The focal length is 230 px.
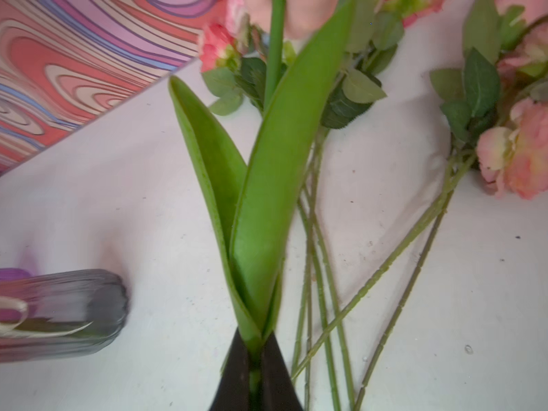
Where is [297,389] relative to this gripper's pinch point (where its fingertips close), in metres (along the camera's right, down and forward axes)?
(0.033, 0.114, 0.128)

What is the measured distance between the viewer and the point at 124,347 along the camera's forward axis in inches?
11.61

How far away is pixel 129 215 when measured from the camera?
0.357m

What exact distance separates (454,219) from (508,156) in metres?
0.058

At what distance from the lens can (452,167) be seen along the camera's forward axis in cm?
23.3

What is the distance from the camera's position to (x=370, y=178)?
0.256 meters

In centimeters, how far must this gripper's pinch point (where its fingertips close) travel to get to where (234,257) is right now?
3.7

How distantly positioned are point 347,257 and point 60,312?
31.0 cm

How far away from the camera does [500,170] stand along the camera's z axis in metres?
0.195

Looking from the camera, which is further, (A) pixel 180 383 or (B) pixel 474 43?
(A) pixel 180 383

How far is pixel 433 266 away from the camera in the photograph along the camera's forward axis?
220 mm

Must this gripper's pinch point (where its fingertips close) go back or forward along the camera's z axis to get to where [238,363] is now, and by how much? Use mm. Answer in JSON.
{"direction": "back", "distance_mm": 23}

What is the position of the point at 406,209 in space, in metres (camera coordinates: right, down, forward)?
(0.127, 0.004, 0.238)

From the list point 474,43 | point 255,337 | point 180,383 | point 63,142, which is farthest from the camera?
point 63,142

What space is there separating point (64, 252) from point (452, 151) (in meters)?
0.588

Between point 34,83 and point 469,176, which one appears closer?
point 469,176

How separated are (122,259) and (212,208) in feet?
1.135

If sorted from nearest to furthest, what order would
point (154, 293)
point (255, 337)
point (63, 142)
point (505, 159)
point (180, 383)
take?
point (255, 337) < point (505, 159) < point (180, 383) < point (154, 293) < point (63, 142)

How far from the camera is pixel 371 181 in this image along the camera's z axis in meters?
0.255

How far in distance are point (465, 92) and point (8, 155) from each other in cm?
92.4

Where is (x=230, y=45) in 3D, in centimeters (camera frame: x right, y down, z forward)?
(-6.4, -21.6, 32.5)

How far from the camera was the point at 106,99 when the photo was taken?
47.0 cm

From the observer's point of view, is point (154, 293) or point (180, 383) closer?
point (180, 383)

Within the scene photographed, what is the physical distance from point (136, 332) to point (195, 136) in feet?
1.059

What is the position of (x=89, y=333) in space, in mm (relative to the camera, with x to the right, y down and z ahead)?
(-221, 143, 253)

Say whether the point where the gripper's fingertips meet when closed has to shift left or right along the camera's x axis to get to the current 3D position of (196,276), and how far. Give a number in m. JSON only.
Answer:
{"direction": "left", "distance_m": 0.091}

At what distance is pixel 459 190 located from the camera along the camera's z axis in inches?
9.06
